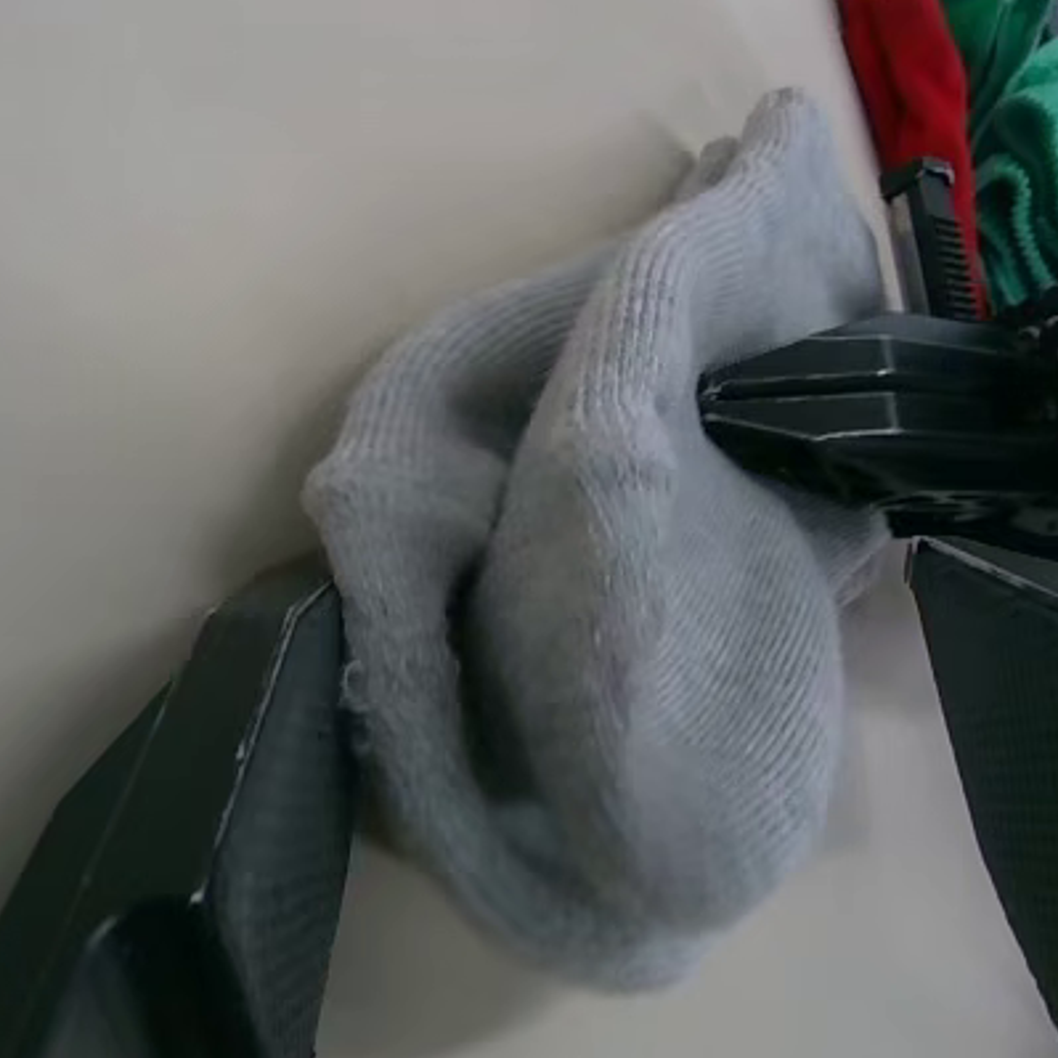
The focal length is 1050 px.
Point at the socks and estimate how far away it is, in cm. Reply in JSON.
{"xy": [611, 650], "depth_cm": 8.2}
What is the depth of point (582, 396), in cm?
9.4
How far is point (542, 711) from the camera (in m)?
0.08
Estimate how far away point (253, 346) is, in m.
0.10
